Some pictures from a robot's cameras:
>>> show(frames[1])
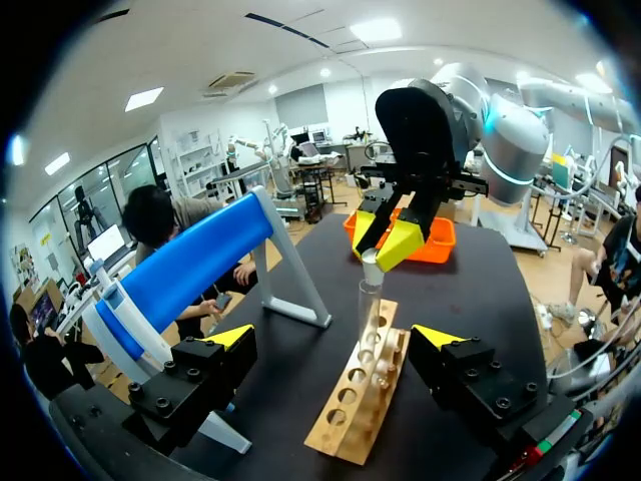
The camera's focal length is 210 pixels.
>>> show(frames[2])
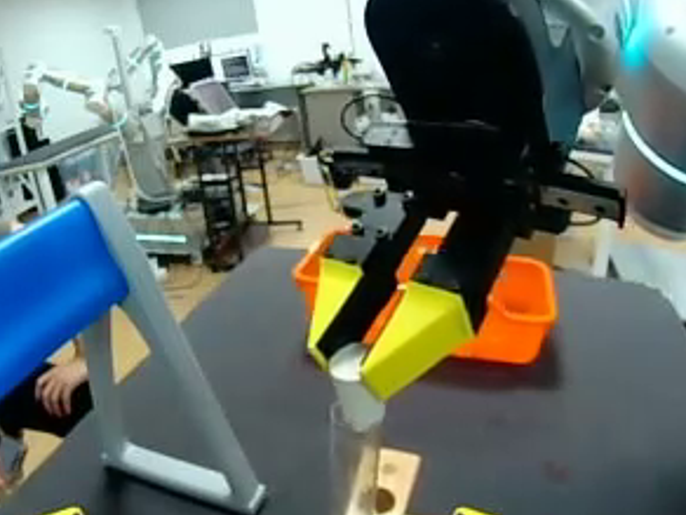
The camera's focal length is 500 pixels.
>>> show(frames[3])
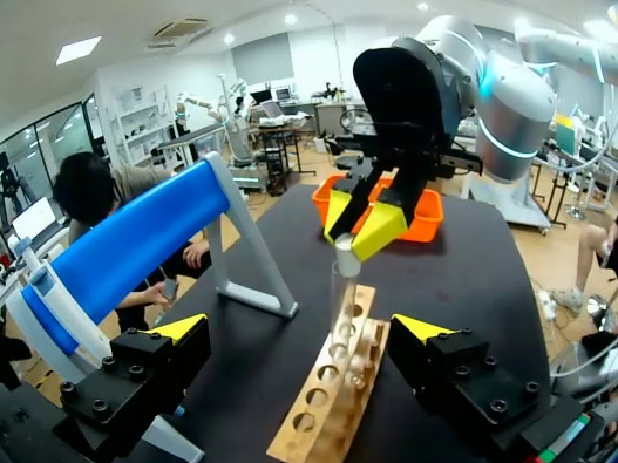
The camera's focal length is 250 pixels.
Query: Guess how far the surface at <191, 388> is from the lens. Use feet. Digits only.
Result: 0.9
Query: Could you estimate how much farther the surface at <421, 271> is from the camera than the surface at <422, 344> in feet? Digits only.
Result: 1.2
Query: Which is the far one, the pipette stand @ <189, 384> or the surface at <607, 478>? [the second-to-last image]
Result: surface at <607, 478>
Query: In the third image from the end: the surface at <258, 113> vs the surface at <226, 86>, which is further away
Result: surface at <258, 113>
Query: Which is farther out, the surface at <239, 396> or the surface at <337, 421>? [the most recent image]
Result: surface at <239, 396>
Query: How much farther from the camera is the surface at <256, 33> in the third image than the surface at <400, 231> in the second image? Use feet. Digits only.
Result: 12.2
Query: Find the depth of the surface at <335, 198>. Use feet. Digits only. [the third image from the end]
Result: 10.9
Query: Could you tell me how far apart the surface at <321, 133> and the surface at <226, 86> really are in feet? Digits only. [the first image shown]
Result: 9.2
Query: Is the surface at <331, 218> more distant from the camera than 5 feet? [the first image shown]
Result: no
